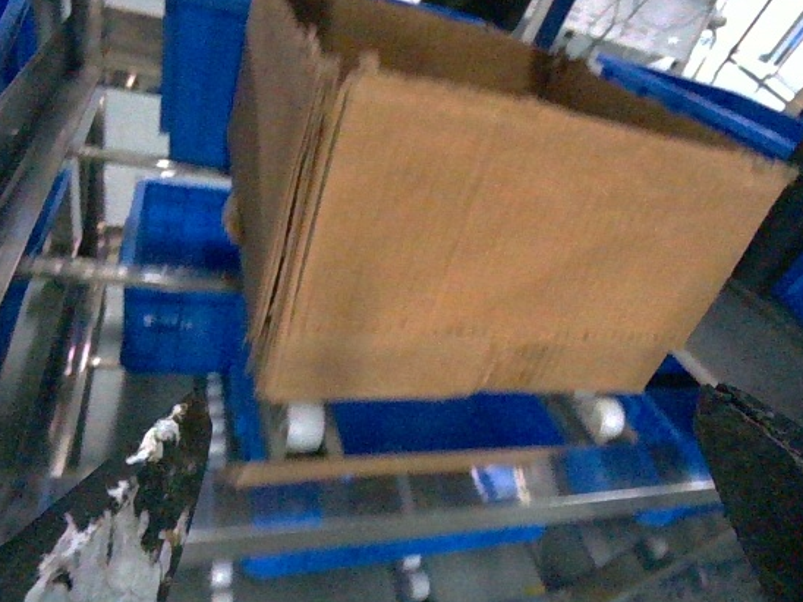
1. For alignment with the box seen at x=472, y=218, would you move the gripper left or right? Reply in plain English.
The box seen at x=472, y=218? right.
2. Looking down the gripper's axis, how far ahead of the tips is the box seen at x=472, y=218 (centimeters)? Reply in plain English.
About 20.8 cm.
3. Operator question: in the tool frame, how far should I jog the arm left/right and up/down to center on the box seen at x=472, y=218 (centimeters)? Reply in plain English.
Go 2.5 cm right and 6.1 cm down.
